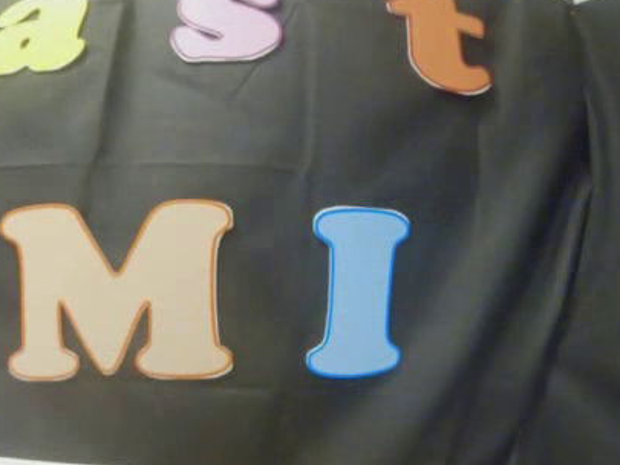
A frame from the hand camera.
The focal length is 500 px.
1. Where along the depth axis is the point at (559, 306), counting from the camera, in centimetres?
80.0
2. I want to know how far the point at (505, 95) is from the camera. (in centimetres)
87.6
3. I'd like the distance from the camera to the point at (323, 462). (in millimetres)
723
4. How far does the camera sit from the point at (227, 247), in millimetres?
726
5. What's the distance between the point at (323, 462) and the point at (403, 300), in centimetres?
33.6
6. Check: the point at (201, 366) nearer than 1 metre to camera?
Yes
